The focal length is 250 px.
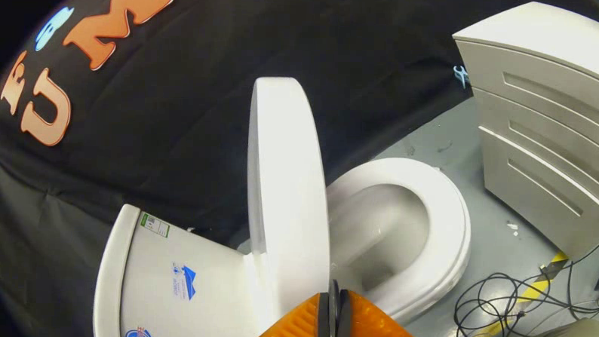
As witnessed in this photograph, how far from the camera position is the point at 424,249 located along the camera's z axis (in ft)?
1.018

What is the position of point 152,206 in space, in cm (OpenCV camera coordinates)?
(-69.3, 17.3, 100.0)

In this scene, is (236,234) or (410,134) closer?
(410,134)

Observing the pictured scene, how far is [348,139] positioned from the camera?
1068 millimetres

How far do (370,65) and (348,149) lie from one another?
443 mm

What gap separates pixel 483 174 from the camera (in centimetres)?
72.8

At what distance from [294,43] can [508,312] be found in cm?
119.1

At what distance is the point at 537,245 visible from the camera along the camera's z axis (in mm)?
451

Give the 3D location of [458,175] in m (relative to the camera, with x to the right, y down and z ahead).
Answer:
(0.591, 0.013, 0.792)

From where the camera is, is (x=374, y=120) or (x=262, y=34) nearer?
(x=262, y=34)

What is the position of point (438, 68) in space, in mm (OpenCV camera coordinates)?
(604, -550, 915)

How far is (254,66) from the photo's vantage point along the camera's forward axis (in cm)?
77.3

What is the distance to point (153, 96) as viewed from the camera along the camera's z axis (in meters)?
0.722

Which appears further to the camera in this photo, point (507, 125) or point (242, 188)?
point (242, 188)

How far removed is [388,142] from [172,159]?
3.125ft

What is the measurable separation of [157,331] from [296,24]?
3.228 feet

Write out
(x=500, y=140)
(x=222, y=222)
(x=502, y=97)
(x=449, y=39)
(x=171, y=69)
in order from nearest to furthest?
(x=502, y=97)
(x=500, y=140)
(x=171, y=69)
(x=449, y=39)
(x=222, y=222)

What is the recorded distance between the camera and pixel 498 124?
389 millimetres

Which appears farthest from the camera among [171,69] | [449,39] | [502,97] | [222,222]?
[222,222]

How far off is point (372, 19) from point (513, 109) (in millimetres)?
678

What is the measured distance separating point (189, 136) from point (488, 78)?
3.014 feet

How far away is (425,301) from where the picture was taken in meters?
0.264

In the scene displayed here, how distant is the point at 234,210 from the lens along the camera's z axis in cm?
115.9
